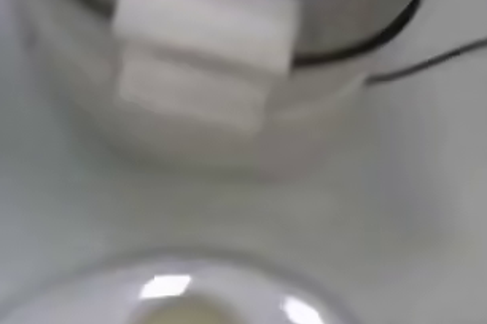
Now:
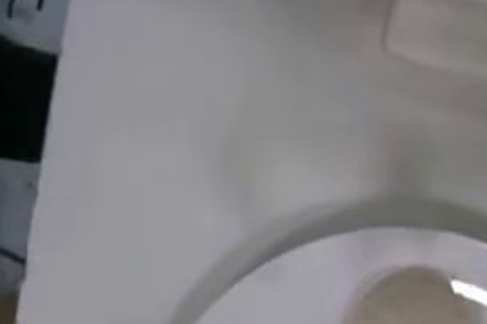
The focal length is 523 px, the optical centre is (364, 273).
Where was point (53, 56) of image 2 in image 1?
out of view
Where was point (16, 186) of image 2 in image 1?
out of view
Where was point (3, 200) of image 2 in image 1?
out of view
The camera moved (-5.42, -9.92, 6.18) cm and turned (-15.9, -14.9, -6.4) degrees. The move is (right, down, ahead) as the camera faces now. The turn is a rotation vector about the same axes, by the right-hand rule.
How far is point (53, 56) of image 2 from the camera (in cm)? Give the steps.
Same point in image 1: out of view, so can't triangulate
Estimated depth ≈ 80.6 cm
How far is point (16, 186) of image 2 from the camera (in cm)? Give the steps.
Same point in image 1: out of view, so can't triangulate
Estimated depth ≈ 77.6 cm
